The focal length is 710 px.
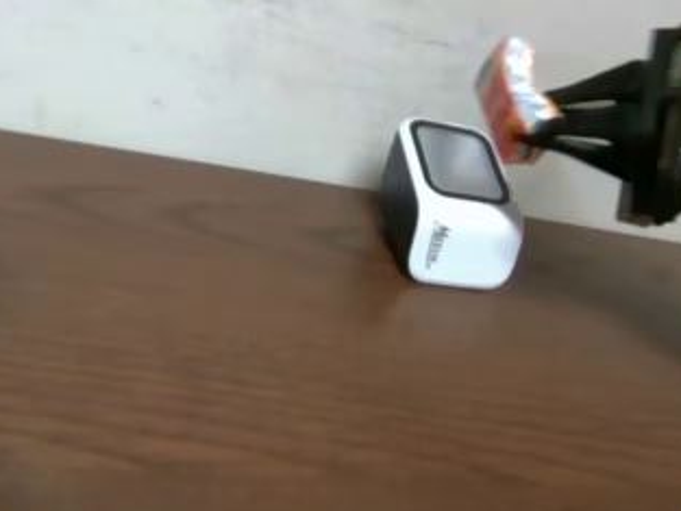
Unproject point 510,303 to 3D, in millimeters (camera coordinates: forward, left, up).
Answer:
(534, -128, -37)

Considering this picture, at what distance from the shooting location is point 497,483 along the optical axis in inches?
14.18

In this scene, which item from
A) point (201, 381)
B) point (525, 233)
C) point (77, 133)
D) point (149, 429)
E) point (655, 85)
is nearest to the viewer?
point (149, 429)

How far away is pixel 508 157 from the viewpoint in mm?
458

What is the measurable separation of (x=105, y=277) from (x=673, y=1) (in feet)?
1.672

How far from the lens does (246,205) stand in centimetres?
55.1

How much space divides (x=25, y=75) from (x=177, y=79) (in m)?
0.112

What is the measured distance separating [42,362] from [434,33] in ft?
1.301

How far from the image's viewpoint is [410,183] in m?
0.515

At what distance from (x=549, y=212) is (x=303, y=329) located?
353 mm

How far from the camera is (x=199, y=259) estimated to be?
1.528 feet

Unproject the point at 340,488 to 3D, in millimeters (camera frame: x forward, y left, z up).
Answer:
(327, 0, -110)

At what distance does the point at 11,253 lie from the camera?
1.357 ft

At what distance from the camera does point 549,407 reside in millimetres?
432

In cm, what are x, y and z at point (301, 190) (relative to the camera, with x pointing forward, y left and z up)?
(60.2, 3.3, 5.4)

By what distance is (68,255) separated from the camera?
0.427 m

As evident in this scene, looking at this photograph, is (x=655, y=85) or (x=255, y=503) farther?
(x=655, y=85)

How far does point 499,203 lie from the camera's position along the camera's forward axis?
516 millimetres

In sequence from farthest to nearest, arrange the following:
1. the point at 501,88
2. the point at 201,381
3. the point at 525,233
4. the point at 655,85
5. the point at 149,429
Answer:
the point at 525,233 > the point at 501,88 > the point at 655,85 > the point at 201,381 > the point at 149,429

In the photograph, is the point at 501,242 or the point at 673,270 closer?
the point at 501,242

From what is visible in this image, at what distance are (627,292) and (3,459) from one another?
509 mm

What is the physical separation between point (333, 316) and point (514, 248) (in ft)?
0.495
